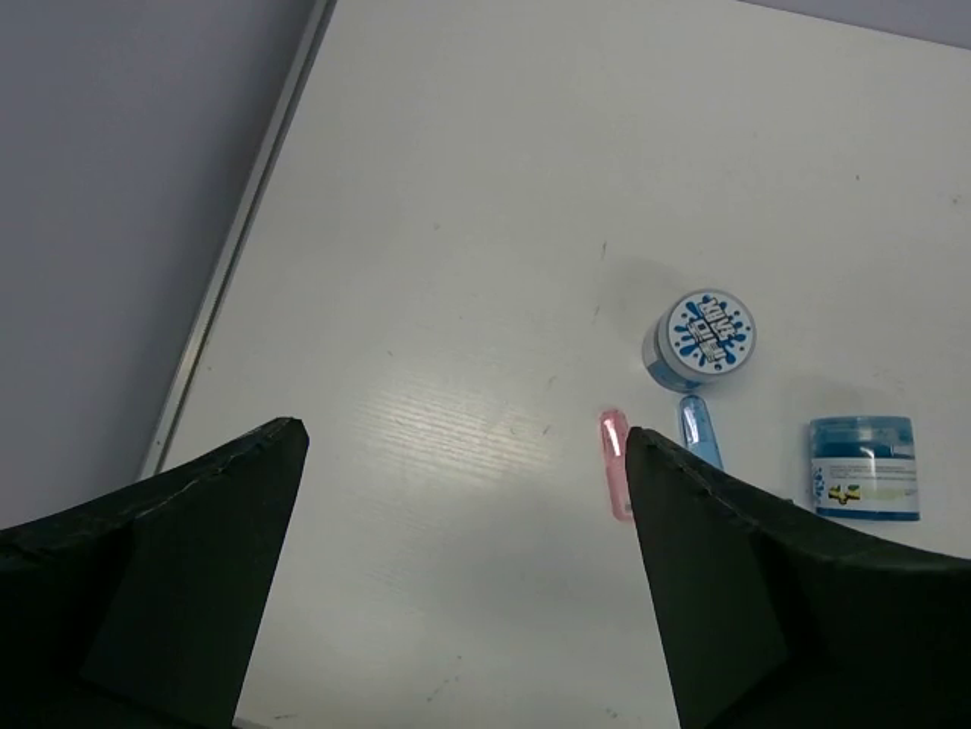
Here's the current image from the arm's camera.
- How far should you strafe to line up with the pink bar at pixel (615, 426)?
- right 10.6 cm
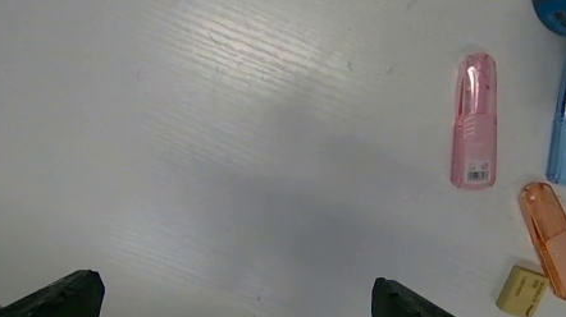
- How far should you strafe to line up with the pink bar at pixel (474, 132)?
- right 14.5 cm
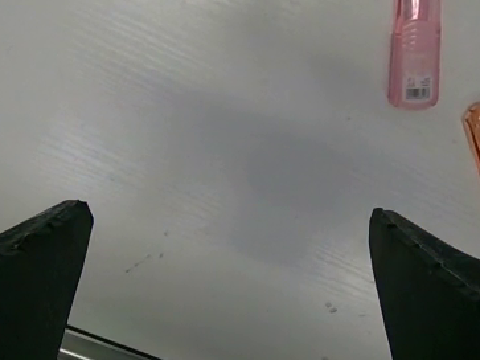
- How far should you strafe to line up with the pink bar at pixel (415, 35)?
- right 9.6 cm
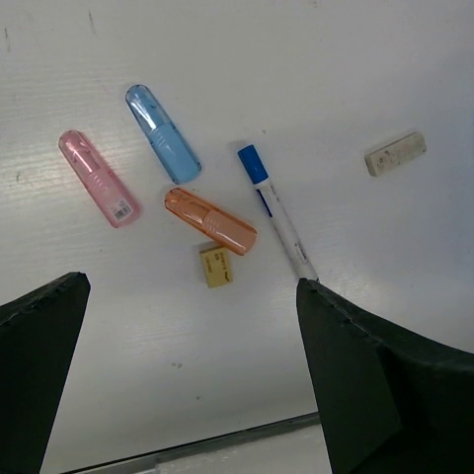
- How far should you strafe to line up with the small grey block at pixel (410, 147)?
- right 18.9 cm
